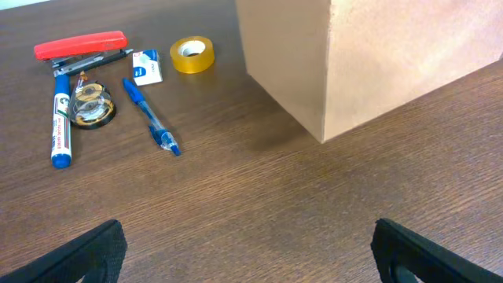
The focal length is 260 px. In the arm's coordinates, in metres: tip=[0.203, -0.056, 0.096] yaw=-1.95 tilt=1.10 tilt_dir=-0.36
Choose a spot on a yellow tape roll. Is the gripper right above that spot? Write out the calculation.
Yellow tape roll: pixel (191, 51)
Where the gripper would land: (256, 280)
Error right in the image ≈ -0.084 m
Error up in the image ≈ 0.262 m
Image right, in the arm's axes = (cos(yaw), sin(yaw)) = (cos(-1.95), sin(-1.95)) = (-0.370, -0.929)
Image up, in the arm's axes = (-sin(yaw), cos(yaw)) = (0.929, -0.370)
Move = error right × image right + error up × image up = -0.084 × (-0.370, -0.929) + 0.262 × (0.929, -0.370) = (0.274, -0.019) m
New position = tip + move = (0.203, -0.056) + (0.274, -0.019) = (0.477, -0.075) m
Length of the move = √(0.274² + (-0.019)²) = 0.275 m
Lined up (within 0.02 m)? 0.275 ≥ 0.02, so no
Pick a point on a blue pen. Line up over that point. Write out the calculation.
Blue pen: pixel (161, 134)
Where the gripper would land: (256, 280)
Error right in the image ≈ -0.095 m
Error up in the image ≈ 0.128 m
Image right, in the arm's axes = (cos(yaw), sin(yaw)) = (cos(-1.95), sin(-1.95)) = (-0.370, -0.929)
Image up, in the arm's axes = (-sin(yaw), cos(yaw)) = (0.929, -0.370)
Move = error right × image right + error up × image up = -0.095 × (-0.370, -0.929) + 0.128 × (0.929, -0.370) = (0.154, 0.041) m
New position = tip + move = (0.203, -0.056) + (0.154, 0.041) = (0.357, -0.015) m
Length of the move = √(0.154² + 0.041²) = 0.159 m
Already lined up (within 0.02 m)? 0.159 ≥ 0.02, so no
